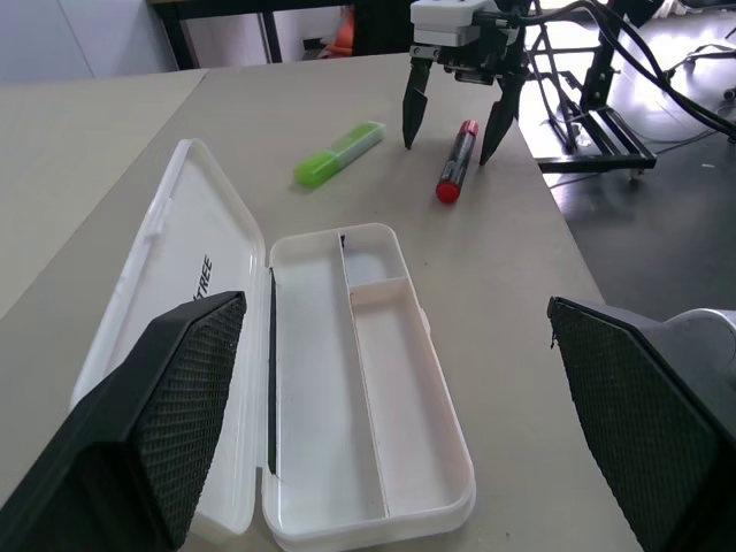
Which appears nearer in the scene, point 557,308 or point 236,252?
point 557,308

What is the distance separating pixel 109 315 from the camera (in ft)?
0.44

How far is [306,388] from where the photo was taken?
0.729 ft

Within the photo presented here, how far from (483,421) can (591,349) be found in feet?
0.41

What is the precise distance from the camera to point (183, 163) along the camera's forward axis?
21.6 cm

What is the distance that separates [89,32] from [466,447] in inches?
39.06

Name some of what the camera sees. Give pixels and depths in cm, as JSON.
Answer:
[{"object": "highlighter", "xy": [338, 152], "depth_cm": 38.5}, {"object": "red marker", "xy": [454, 159], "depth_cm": 36.4}, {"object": "open case", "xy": [345, 369], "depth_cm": 22.7}]

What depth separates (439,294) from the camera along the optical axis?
0.26 m

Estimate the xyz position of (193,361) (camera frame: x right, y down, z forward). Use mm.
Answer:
(-28, 13, 73)

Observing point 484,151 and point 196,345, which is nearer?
point 196,345

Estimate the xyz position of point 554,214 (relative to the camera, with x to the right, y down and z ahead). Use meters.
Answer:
(0.132, -0.047, 0.316)

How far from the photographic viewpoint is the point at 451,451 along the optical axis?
0.612ft

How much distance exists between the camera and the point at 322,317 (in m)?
0.26

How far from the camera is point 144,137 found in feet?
1.60

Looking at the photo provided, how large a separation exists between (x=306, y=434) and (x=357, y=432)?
23 mm

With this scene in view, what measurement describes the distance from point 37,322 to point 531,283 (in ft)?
1.00

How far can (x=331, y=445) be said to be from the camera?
0.647 feet
